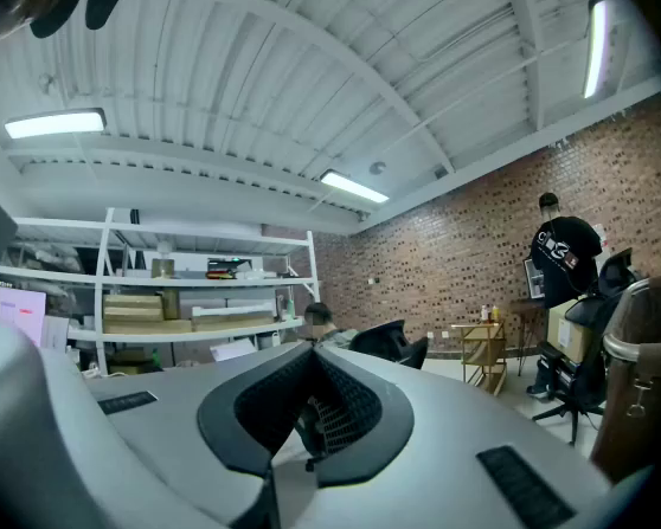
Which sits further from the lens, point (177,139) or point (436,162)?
I'd go with point (436,162).
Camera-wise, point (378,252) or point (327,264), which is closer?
The closer one is point (378,252).
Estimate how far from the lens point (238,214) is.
About 2.76 m from the camera.
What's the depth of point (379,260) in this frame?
Approximately 4.32 m.
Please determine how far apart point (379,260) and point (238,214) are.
Estimated: 3.26 m.
